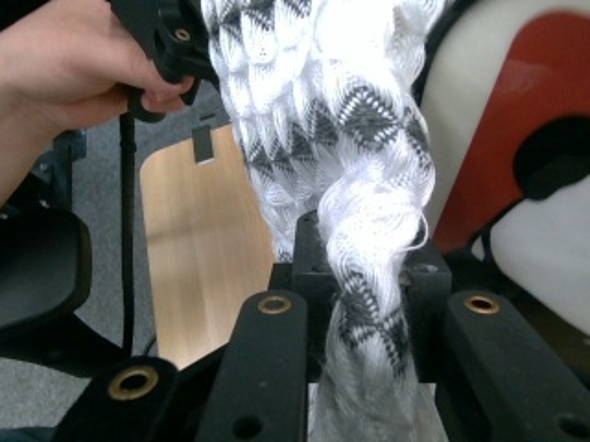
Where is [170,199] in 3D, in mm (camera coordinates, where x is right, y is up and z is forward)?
(-125, 21, 415)

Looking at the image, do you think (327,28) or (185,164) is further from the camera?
(185,164)

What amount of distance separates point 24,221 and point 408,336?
32.6 centimetres

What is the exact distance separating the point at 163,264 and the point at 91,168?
112.9cm

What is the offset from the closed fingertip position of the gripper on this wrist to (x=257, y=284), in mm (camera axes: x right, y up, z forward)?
(-49, -49, 243)

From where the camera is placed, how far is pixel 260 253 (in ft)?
1.201

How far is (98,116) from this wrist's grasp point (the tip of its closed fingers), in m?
0.200

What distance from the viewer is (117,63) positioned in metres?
0.197

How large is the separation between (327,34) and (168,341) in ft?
1.081

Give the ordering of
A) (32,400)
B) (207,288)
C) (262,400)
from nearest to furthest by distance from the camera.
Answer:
(262,400) < (207,288) < (32,400)

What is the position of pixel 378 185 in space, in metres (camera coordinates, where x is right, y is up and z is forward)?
(0.017, 0.007, 0.078)

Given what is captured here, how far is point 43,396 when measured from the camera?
40.47 inches

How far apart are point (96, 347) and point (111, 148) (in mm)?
1073

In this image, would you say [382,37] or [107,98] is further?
[107,98]

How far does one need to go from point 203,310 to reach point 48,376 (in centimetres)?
93.1

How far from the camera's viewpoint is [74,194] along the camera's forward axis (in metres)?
1.330

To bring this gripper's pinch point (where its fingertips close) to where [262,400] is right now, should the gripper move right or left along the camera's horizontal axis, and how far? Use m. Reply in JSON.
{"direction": "left", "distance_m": 0.020}

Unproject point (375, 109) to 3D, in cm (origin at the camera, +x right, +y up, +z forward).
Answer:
(1.5, 2.1, 7.5)

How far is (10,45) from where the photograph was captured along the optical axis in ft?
0.687

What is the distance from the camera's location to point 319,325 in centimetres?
8.1

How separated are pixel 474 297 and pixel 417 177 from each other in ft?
0.082

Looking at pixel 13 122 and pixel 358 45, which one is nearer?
pixel 358 45

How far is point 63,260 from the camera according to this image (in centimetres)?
29.2

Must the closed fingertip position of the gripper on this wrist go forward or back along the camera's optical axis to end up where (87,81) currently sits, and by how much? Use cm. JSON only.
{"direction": "forward", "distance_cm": 10.0}

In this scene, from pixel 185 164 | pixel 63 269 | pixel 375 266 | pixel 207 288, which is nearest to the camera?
pixel 375 266

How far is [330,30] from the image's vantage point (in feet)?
0.256

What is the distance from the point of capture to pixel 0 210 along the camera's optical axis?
11.53 inches
